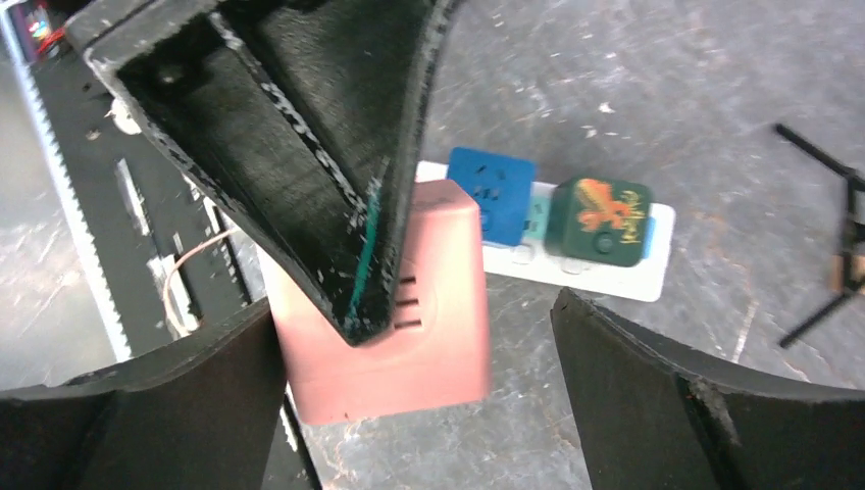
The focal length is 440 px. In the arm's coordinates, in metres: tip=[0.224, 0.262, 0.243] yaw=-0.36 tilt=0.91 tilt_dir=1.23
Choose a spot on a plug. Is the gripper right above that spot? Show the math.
Plug: at (408, 336)
Where the gripper would land: (425, 296)
Gap right in the picture ≈ -0.003 m
Gap up in the picture ≈ -0.009 m
Picture right, in the arm's axes = (cos(yaw), sin(yaw)) = (cos(-0.36), sin(-0.36)) = (0.936, -0.352)
Picture up, in the arm's axes = (-sin(yaw), cos(yaw)) = (0.352, 0.936)
Move = gap right × picture right + gap up × picture up = -0.003 × (0.936, -0.352) + (-0.009) × (0.352, 0.936) = (-0.006, -0.007) m
Goal = tip + move = (0.224, 0.262) + (-0.006, -0.007) = (0.218, 0.255) m
Distance to move = √((-0.006)² + (-0.007)²) = 0.009 m
Lined up (within 0.02 m)? 0.009 < 0.02, so yes
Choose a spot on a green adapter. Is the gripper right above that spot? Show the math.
Green adapter: at (600, 219)
Where the gripper would land: (425, 296)
Gap right in the picture ≈ 0.111 m
Gap up in the picture ≈ 0.037 m
Picture right, in the arm's axes = (cos(yaw), sin(yaw)) = (cos(-0.36), sin(-0.36)) = (0.936, -0.352)
Picture up, in the arm's axes = (-sin(yaw), cos(yaw)) = (0.352, 0.936)
Move = gap right × picture right + gap up × picture up = 0.111 × (0.936, -0.352) + 0.037 × (0.352, 0.936) = (0.117, -0.004) m
Goal = tip + move = (0.224, 0.262) + (0.117, -0.004) = (0.341, 0.258) m
Distance to move = √(0.117² + (-0.004)²) = 0.117 m
Lined up (within 0.02 m)? 0.117 ≥ 0.02, so no
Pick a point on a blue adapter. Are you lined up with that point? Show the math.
Blue adapter: at (492, 181)
Where the gripper would land: (425, 296)
Gap right in the picture ≈ 0.039 m
Gap up in the picture ≈ 0.064 m
Picture right, in the arm's axes = (cos(yaw), sin(yaw)) = (cos(-0.36), sin(-0.36)) = (0.936, -0.352)
Picture up, in the arm's axes = (-sin(yaw), cos(yaw)) = (0.352, 0.936)
Move = gap right × picture right + gap up × picture up = 0.039 × (0.936, -0.352) + 0.064 × (0.352, 0.936) = (0.059, 0.046) m
Goal = tip + move = (0.224, 0.262) + (0.059, 0.046) = (0.283, 0.308) m
Distance to move = √(0.059² + 0.046²) = 0.075 m
Lined up (within 0.02 m)? 0.075 ≥ 0.02, so no
